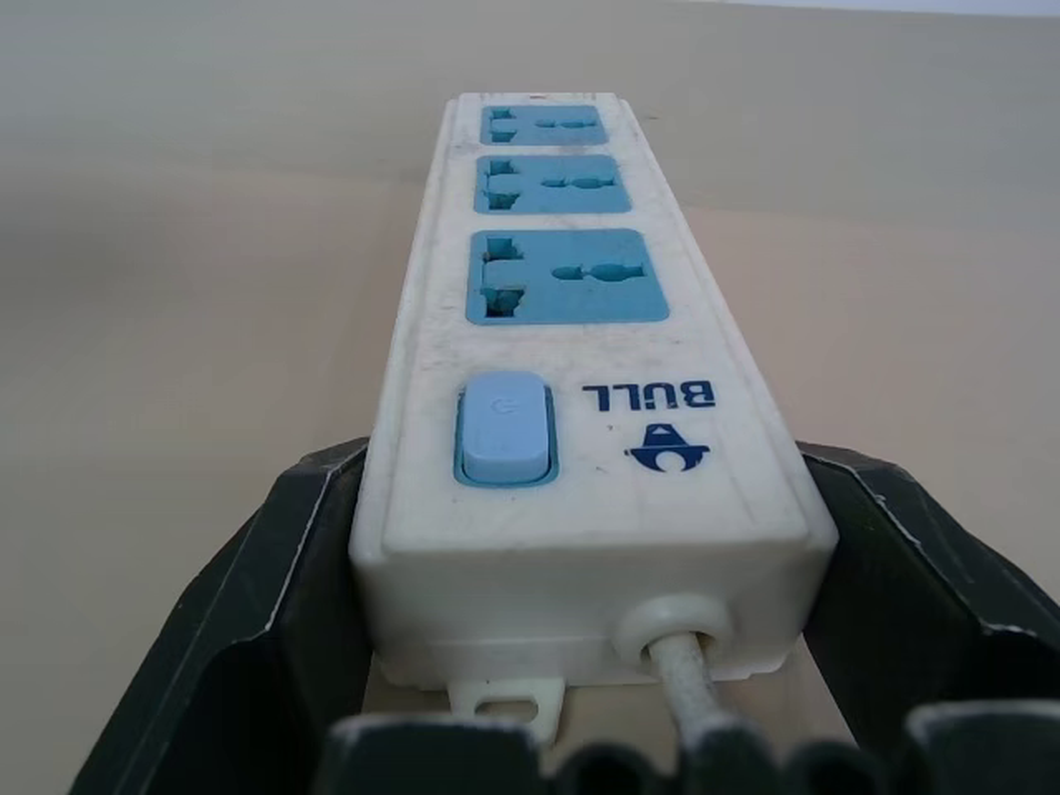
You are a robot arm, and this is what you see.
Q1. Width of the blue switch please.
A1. 12 mm

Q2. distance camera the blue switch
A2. 79 mm

